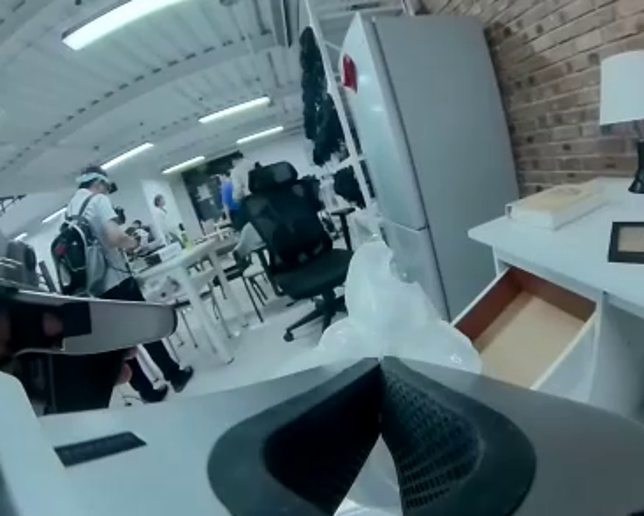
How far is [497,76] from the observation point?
0.84 metres

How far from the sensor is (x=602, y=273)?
25.2 cm

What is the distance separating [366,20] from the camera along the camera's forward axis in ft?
2.37

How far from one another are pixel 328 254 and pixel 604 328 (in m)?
1.62

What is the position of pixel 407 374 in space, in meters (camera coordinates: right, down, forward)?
(0.030, 0.045, 0.094)

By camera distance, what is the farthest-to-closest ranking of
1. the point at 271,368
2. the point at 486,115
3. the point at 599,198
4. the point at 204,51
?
the point at 204,51 > the point at 271,368 > the point at 486,115 > the point at 599,198

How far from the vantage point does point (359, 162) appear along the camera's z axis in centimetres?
137.0

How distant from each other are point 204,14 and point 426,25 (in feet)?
8.13

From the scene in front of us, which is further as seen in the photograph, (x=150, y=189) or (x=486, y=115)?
(x=150, y=189)

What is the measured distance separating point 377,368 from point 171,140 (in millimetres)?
4886

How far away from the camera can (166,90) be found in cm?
314.9

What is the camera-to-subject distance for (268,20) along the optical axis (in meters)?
2.31

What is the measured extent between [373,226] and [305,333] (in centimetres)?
89.9

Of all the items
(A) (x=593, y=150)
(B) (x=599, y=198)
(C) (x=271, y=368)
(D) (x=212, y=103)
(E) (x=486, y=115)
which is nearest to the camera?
(B) (x=599, y=198)

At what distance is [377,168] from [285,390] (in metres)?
1.22

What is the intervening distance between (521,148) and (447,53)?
1.750 feet

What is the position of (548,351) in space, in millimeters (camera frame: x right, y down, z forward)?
(485, 228, 447)

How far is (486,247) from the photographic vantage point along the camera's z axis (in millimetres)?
1000

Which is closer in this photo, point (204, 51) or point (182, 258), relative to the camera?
point (182, 258)

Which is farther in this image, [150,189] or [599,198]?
[150,189]

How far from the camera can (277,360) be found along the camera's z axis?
5.624 ft

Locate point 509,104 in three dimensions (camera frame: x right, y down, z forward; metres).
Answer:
(0.790, -0.667, 0.846)

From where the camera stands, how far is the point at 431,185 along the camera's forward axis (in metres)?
0.91
